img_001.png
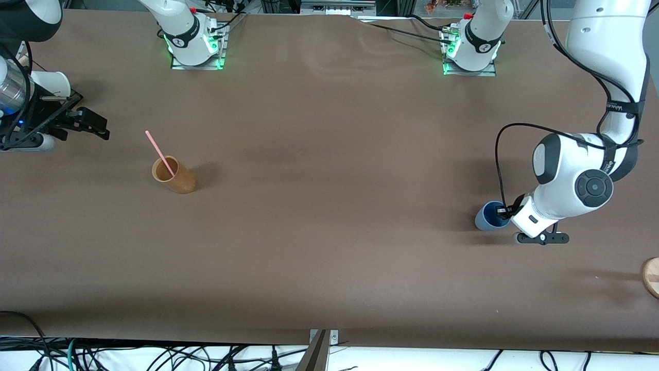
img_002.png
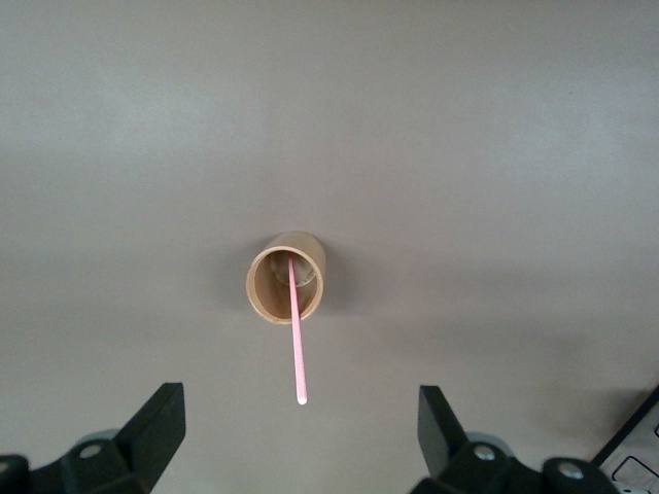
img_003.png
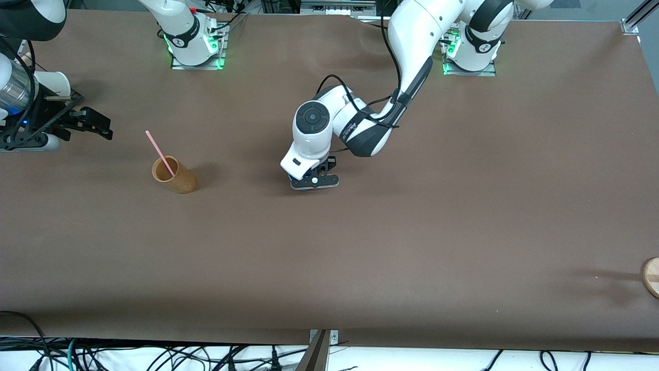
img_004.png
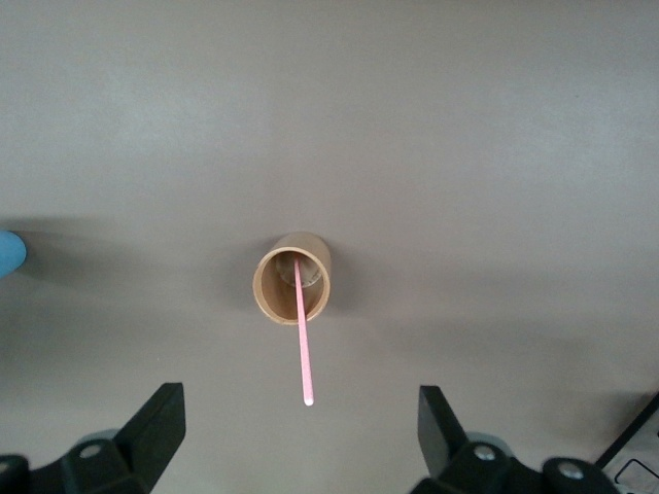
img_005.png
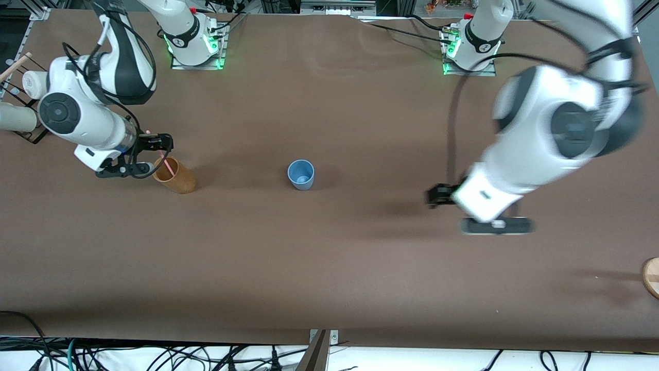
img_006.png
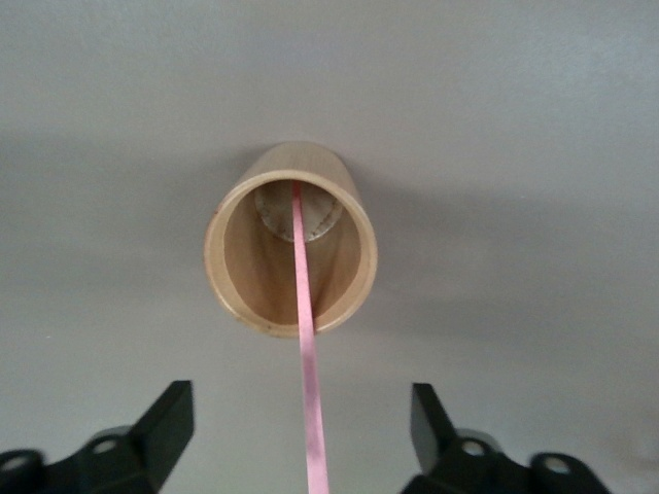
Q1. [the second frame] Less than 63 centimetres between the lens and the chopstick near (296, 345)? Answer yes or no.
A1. yes

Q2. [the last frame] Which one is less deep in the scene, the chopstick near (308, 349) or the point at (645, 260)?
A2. the chopstick near (308, 349)

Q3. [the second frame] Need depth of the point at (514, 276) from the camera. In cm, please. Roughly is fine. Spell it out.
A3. fifty-three centimetres

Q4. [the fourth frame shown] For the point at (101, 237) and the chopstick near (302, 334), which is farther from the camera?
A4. the point at (101, 237)

